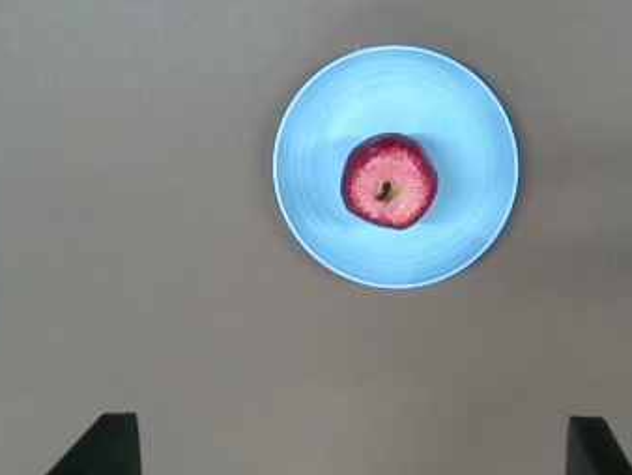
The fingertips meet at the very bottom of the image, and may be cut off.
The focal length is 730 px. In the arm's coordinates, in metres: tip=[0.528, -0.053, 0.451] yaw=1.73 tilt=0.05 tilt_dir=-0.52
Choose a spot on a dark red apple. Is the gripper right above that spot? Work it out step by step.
Dark red apple: pixel (389, 178)
Spot straight below the gripper: (400, 206)
Gap right in the image: about -0.008 m
Gap up in the image: about 0.021 m
Image right, in the arm's axes = (cos(yaw), sin(yaw)) = (cos(1.73), sin(1.73)) = (-0.159, 0.987)
Image up, in the arm's axes = (-sin(yaw), cos(yaw)) = (-0.987, -0.159)
Move = gap right * image right + gap up * image up = -0.008 * (-0.159, 0.987) + 0.021 * (-0.987, -0.159) = (-0.019, -0.011) m
Goal = tip + move = (0.528, -0.053) + (-0.019, -0.011) = (0.509, -0.064) m
Length of the move = sqrt((-0.019)^2 + (-0.011)^2) = 0.022 m
Lined up (within 0.02 m)? 0.022 >= 0.02, so no
